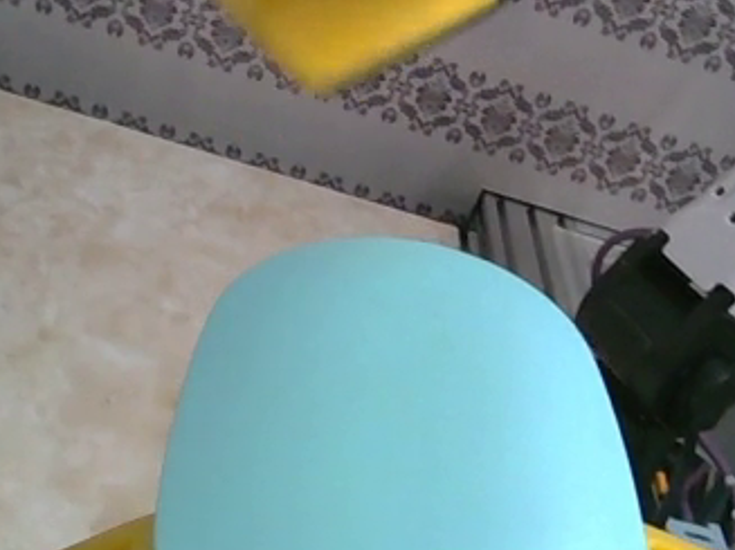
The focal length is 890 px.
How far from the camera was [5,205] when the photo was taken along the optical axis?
0.569 meters

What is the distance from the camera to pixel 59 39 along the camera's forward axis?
0.732 metres

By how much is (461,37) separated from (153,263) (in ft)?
1.050

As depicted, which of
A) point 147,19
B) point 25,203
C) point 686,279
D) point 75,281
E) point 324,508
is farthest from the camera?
point 147,19

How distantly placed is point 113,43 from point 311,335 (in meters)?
0.709

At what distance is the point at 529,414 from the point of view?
7.7cm

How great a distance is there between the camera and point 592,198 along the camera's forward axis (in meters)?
0.796

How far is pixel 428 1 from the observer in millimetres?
155

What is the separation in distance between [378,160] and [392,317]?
70.5 cm

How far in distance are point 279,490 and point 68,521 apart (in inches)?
14.61

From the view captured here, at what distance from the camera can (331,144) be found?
0.776 m

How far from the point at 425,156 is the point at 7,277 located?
384mm

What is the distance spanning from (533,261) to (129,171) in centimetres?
32.8

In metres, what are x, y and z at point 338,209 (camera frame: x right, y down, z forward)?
(-0.023, -0.051, 0.697)

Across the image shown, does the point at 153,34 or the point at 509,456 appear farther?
the point at 153,34

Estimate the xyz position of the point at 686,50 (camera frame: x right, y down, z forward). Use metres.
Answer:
(0.262, -0.185, 0.716)

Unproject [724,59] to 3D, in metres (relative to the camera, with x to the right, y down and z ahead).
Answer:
(0.295, -0.178, 0.719)

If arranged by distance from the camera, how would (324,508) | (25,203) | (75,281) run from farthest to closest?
(25,203)
(75,281)
(324,508)

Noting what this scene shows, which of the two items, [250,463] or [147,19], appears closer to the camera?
[250,463]

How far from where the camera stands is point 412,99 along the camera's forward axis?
75.0cm

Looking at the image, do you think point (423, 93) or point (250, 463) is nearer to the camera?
point (250, 463)

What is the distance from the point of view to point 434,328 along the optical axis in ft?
0.279

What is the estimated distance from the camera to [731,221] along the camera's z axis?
1.438 feet
